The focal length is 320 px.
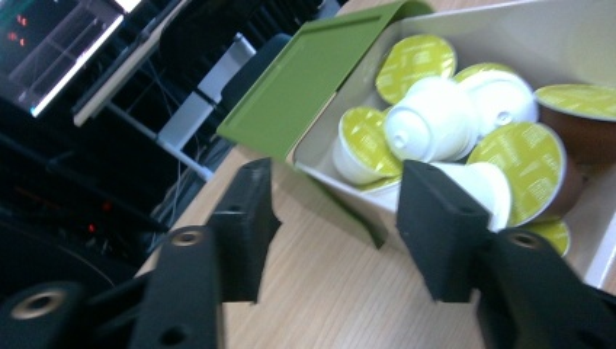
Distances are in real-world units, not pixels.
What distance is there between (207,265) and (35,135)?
1739mm

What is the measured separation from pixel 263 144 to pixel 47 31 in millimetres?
1587

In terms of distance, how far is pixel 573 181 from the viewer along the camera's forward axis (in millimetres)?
144

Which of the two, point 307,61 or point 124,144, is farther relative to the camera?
point 124,144

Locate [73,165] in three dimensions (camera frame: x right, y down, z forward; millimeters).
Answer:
(-1035, -40, 1385)

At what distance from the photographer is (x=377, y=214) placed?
16.6 cm

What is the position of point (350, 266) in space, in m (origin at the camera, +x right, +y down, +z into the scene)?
(0.038, 0.080, 0.271)

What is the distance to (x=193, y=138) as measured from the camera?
2.13 m

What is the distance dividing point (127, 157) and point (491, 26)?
191.8 cm

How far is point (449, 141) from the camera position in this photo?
0.17 m

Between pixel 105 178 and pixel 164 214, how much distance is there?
469mm

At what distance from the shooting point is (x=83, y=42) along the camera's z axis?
4.453 ft

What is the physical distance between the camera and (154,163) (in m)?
1.86

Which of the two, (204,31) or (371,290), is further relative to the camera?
(204,31)

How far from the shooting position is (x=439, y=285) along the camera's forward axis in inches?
3.13

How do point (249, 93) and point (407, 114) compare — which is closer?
point (407, 114)

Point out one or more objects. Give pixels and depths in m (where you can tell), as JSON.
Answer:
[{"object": "box wall", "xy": [342, 197]}, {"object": "white capsule", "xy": [430, 121], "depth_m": 0.165}]

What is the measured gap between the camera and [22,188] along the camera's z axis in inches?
59.75
